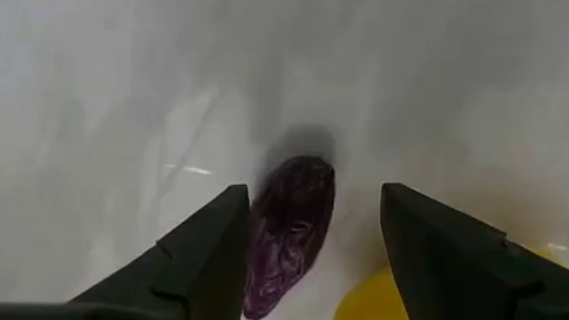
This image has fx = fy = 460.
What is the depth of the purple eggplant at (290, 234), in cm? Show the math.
Actual size ≈ 3.6 cm
Endpoints: (285, 292), (297, 157)
Size in pixels = √((297 − 285)² + (292 − 157)²) = 136 px
Distance from the camera = focal length × actual size / size in pixels = 460 × 3.6 / 136 = 12.2 cm
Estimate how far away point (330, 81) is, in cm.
11.3
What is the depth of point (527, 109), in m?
0.112
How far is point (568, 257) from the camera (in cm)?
13.4
